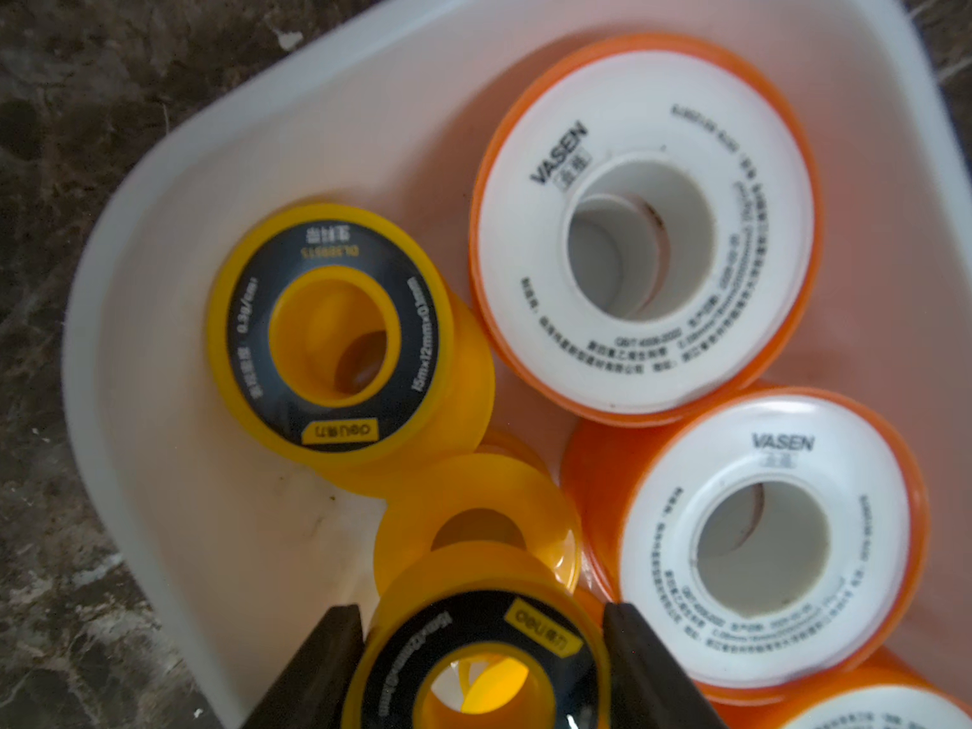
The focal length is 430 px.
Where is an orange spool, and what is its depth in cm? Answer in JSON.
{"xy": [779, 604], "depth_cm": 10.0}
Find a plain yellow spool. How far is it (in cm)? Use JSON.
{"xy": [477, 495], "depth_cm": 11.5}
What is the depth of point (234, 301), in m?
0.094
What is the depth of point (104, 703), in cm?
14.7
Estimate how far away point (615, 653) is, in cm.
8.2
